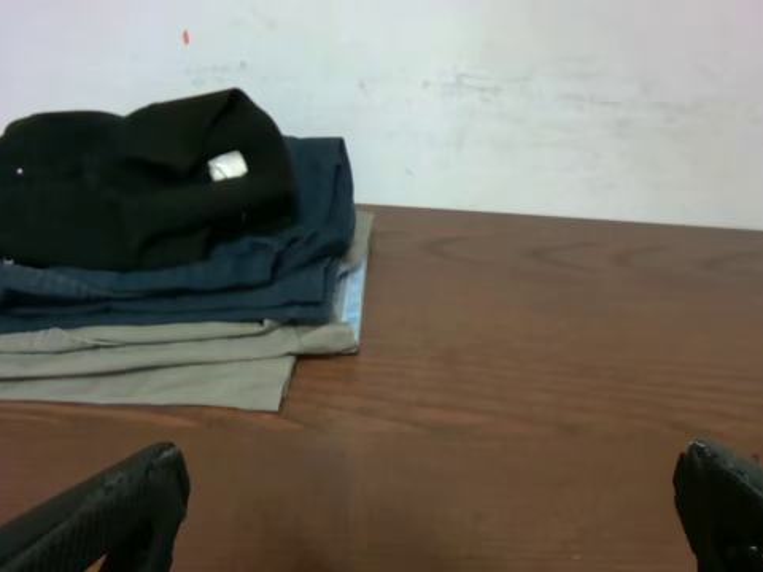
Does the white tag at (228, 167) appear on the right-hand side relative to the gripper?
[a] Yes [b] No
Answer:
b
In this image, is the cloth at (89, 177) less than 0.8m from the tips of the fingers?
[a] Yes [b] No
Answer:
a
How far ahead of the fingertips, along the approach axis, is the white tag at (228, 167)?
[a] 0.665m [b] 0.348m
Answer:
b
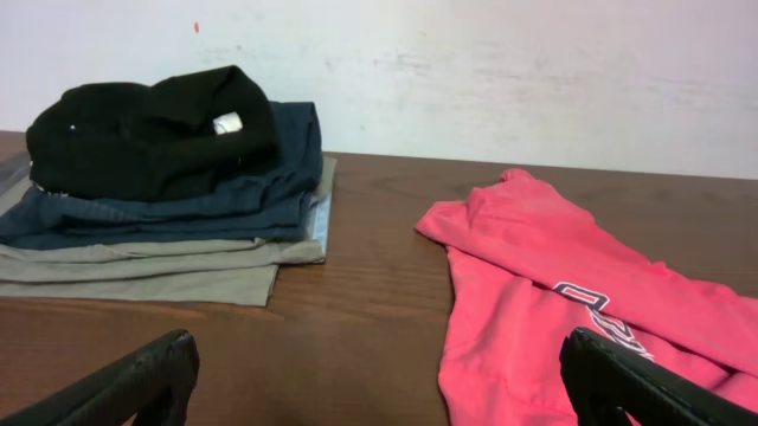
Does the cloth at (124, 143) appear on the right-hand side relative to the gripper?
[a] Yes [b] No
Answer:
b
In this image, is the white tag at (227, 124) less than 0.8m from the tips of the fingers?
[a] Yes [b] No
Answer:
a
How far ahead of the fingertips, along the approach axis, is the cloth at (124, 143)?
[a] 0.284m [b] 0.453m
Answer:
a
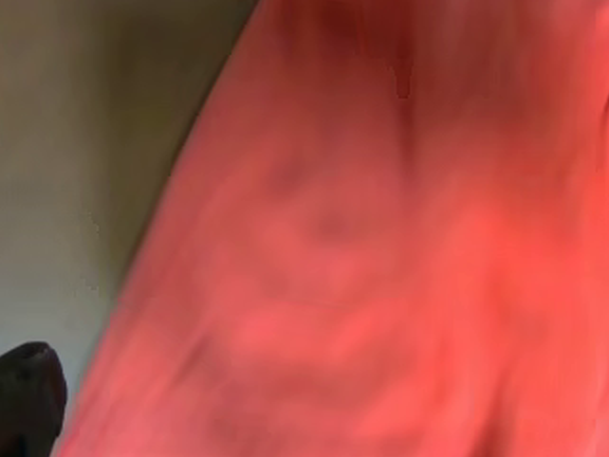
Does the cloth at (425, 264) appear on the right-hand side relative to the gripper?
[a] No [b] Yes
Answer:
b
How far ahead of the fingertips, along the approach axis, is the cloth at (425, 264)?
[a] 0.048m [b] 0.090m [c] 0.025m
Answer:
b
